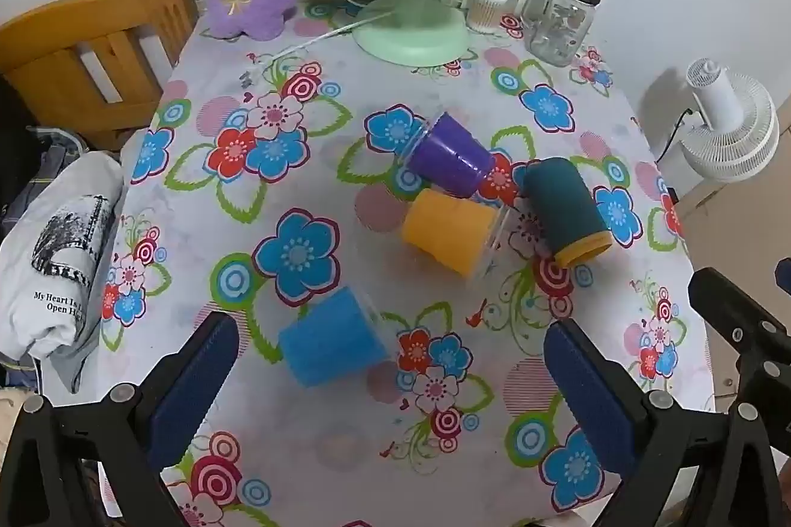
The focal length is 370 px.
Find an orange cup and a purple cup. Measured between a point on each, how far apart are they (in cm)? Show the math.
Orange cup: pixel (449, 230), depth ≈ 30.4 cm
Purple cup: pixel (449, 155), depth ≈ 34.4 cm
Difference in the image plane ≈ 6.9 cm
Depth difference = 34.4 − 30.4 = 4.0 cm
Distance = √(difference in the image plane² + depth difference²) = √(6.9² + 4.0²) = 8.0 cm
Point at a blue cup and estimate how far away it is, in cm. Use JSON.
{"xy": [332, 338], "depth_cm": 25.3}
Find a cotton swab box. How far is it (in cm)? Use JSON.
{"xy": [488, 5], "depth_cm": 48.3}
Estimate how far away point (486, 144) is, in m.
0.423
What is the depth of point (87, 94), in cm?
58.4
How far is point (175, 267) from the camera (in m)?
0.323
